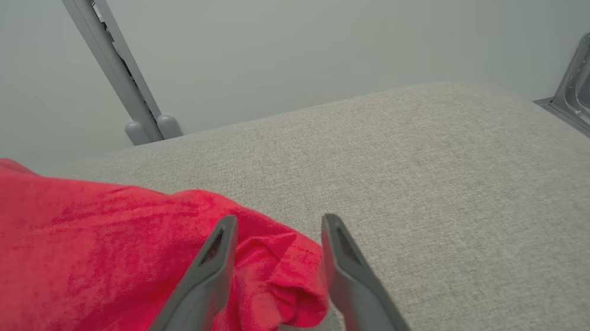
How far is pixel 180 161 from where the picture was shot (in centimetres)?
26.2

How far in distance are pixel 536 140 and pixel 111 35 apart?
59.7 cm

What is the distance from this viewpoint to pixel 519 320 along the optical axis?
13.0 cm

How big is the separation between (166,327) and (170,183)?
19.1 cm

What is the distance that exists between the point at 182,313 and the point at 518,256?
17.2 centimetres

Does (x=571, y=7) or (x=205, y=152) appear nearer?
(x=205, y=152)

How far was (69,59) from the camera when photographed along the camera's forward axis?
50.3 cm

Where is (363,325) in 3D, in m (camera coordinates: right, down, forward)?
(0.016, 0.037, 0.065)

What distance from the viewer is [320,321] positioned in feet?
0.43

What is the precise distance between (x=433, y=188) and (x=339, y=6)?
444mm

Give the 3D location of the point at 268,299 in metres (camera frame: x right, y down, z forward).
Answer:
(-0.012, 0.060, 0.125)

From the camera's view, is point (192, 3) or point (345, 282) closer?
point (345, 282)

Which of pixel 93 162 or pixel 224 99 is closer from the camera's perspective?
pixel 93 162

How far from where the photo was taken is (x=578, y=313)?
130 millimetres

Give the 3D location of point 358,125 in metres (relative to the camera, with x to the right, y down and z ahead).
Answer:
(0.057, -0.036, 0.275)

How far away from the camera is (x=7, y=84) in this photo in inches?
19.75

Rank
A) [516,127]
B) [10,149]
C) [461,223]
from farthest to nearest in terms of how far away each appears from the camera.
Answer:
[10,149] → [516,127] → [461,223]

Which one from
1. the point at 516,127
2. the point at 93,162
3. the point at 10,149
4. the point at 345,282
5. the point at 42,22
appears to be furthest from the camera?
the point at 10,149

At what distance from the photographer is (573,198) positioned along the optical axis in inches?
7.28

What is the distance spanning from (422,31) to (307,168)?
19.42 inches

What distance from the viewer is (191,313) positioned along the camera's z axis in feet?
0.22

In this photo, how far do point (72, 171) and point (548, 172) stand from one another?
0.40 metres

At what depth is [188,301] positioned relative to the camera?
69 millimetres
